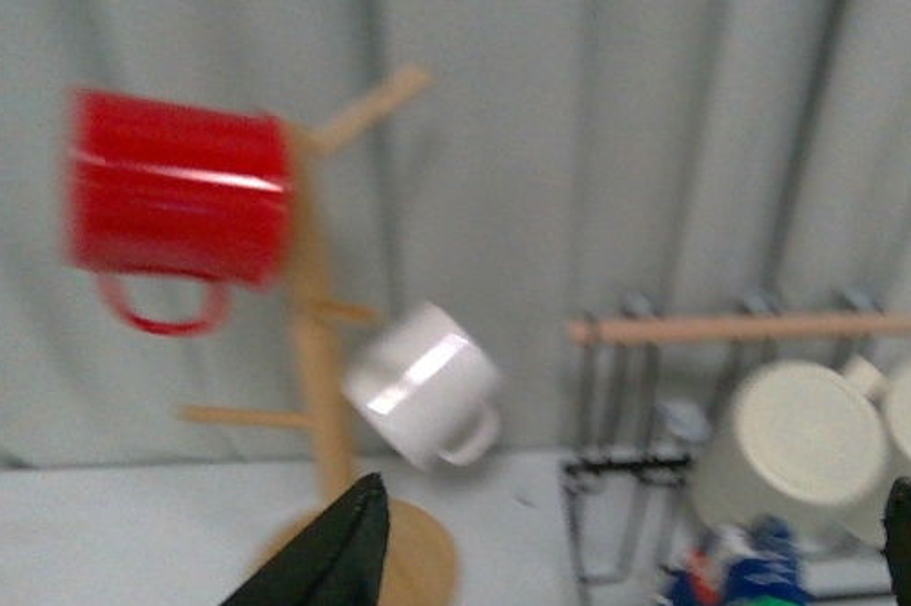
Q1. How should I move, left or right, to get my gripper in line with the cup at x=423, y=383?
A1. Left

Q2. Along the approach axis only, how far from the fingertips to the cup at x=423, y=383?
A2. 0.231 metres

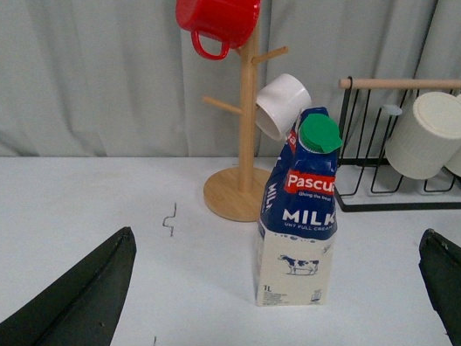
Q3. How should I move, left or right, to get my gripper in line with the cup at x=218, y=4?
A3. Left

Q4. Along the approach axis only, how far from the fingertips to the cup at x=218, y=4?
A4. 0.302 metres

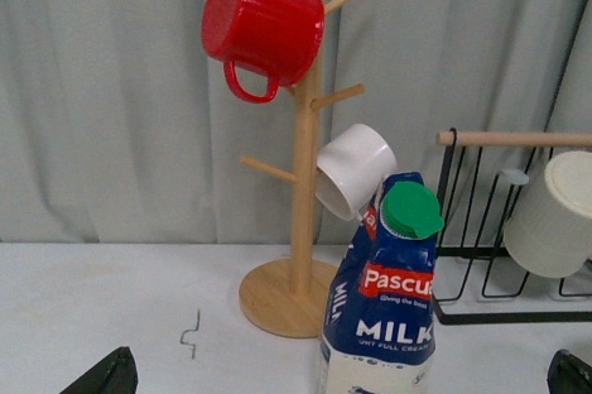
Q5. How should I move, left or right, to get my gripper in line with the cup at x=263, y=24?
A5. Left

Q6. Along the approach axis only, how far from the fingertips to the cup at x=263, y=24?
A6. 0.301 metres

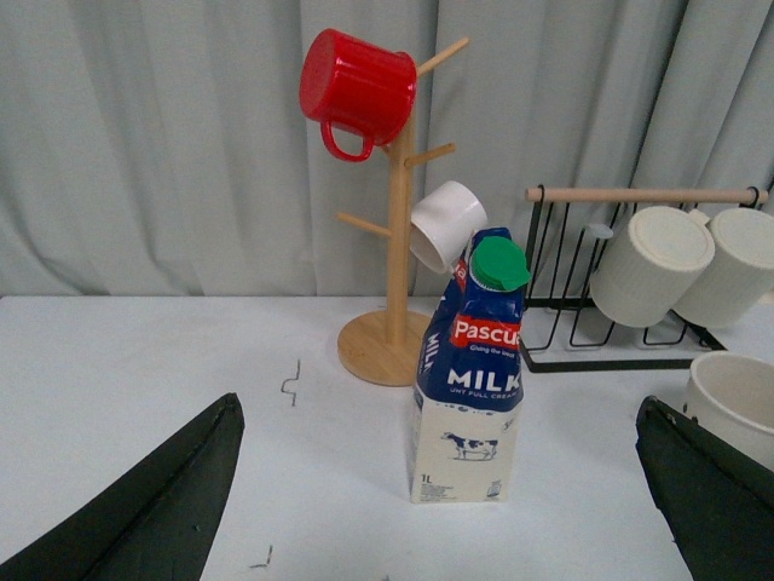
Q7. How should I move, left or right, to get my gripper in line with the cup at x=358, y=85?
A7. Left

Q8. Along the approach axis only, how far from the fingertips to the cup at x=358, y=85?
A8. 0.301 metres

